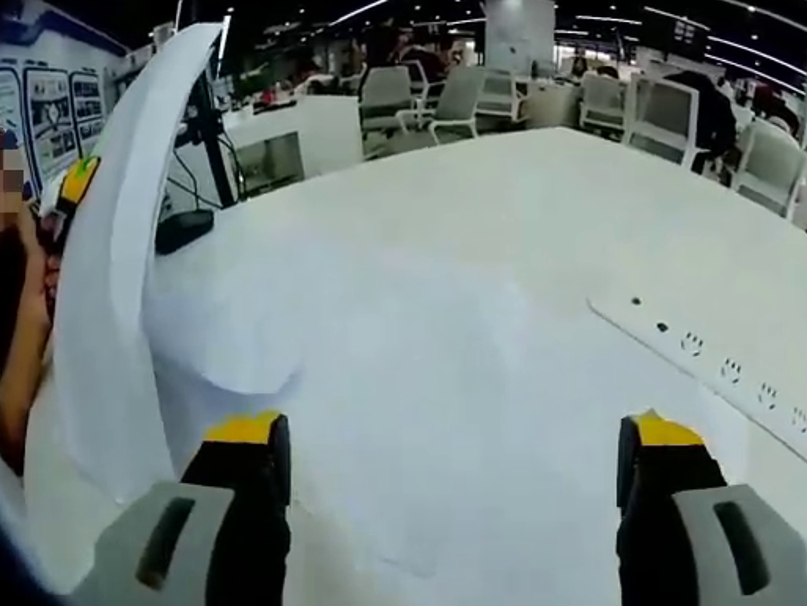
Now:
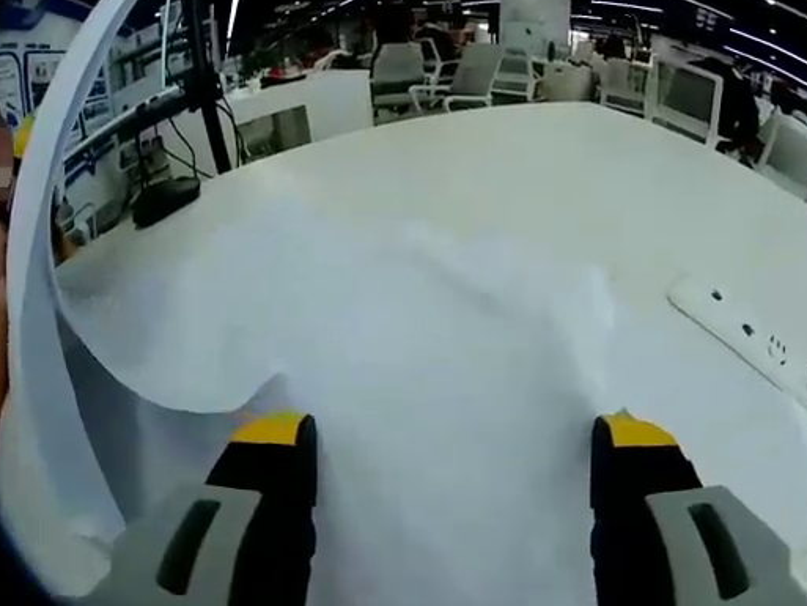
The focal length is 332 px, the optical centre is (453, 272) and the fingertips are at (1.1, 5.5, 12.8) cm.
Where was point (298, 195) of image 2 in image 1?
[300, 228]
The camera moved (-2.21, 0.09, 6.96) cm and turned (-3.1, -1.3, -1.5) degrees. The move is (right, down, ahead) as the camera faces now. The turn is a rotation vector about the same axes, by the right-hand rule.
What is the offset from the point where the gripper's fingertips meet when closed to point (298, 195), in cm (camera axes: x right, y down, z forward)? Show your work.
In image 1: (300, 228)
Lens distortion: too large to triangulate
Depth by eye ≈ 28.7 cm
Right of the camera ≈ -14.9 cm
Down from the camera ≈ -7.3 cm
From the fingertips = (right, down, depth) − fingertips = (-14.9, -7.3, 28.7) − (1.1, 5.5, 12.8) = (-16.0, -12.8, 15.9) cm
If I closed now, would that point be between the fingertips? no
